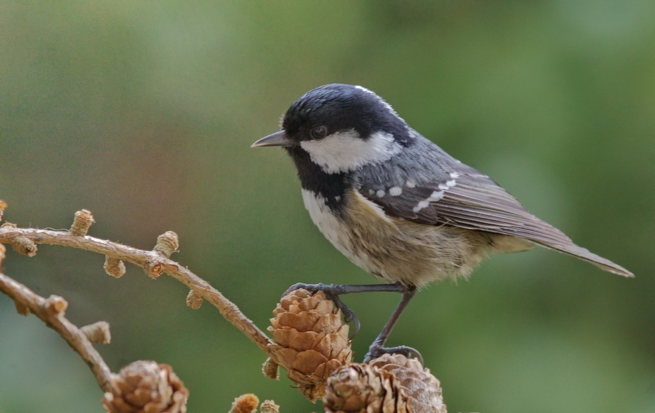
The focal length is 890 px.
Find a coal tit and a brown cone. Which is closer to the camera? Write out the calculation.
Coal tit: pixel (401, 199), depth ≈ 28.3 cm
Brown cone: pixel (309, 340), depth ≈ 19.3 cm
Compare the depths: 19.3 < 28.3
Answer: brown cone
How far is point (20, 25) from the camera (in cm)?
30.2
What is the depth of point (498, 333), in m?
0.291
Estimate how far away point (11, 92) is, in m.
0.299
